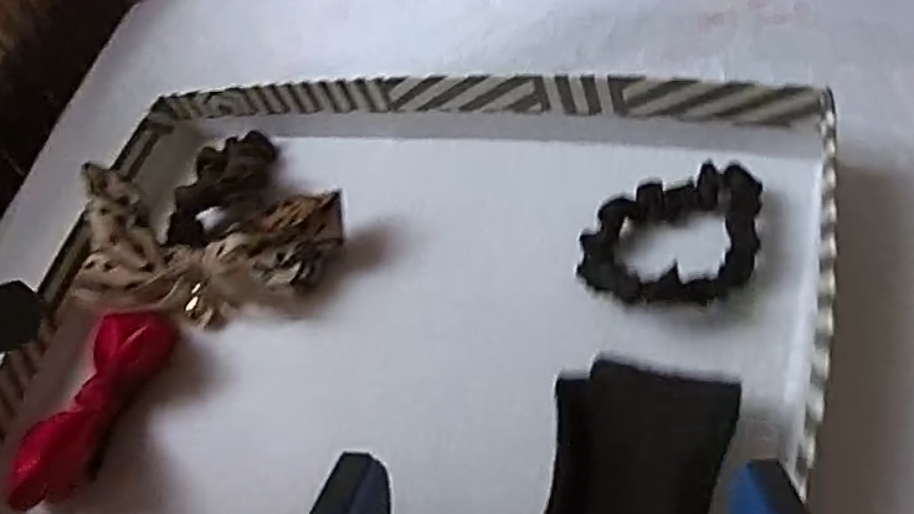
If the arm picks up the black scrunchie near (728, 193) and sets it down on the red bow, is its sideways motion in the image leftward?
a) no
b) yes
b)
Looking from the camera, where would a wedge on the black scrunchie stop it from drifting sideways into the red bow, right or left?
a) left
b) right
a)
When a scanner sweeps this picture from top to bottom, does it reach the black scrunchie later than the red bow?
a) yes
b) no
b)
